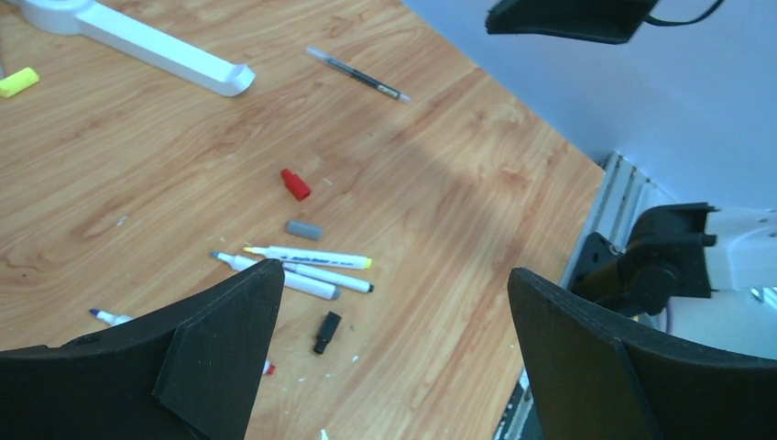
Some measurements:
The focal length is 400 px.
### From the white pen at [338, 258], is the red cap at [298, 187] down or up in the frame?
up

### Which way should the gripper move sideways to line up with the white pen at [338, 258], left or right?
left

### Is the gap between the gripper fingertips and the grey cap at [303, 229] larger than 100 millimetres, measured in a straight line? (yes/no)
Yes

